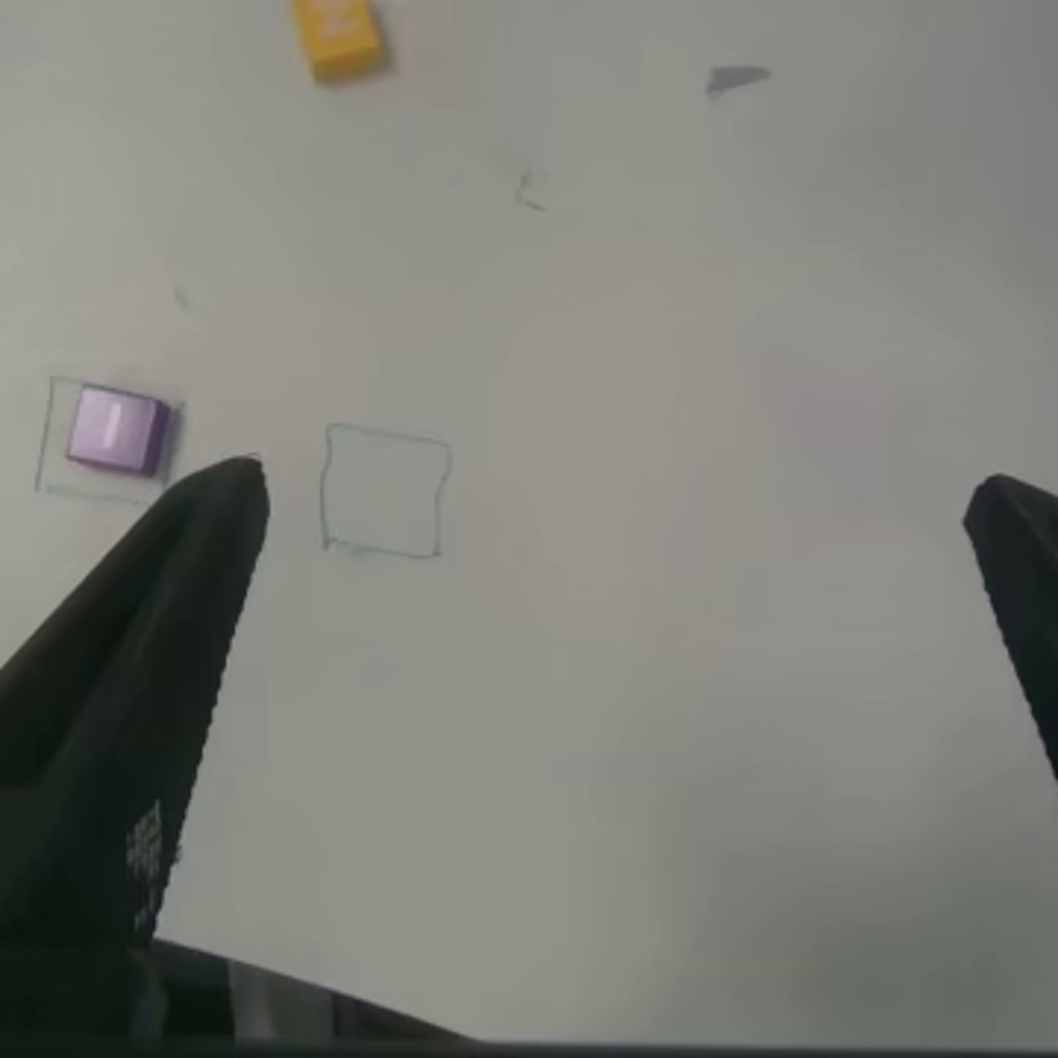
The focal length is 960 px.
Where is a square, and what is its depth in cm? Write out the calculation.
Position in the image: (389, 468)
Edges: (321, 484), (441, 497)
Span in pixels = sqrt((441 - 321)**2 + (497 - 484)**2) = 121 px
True span ~ 4.8 cm
Depth = focal length * true span / span in pixels = 960 * 4.8 / 121 = 38.1 cm
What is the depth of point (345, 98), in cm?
39.3
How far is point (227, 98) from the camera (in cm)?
38.9
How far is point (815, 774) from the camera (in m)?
0.393
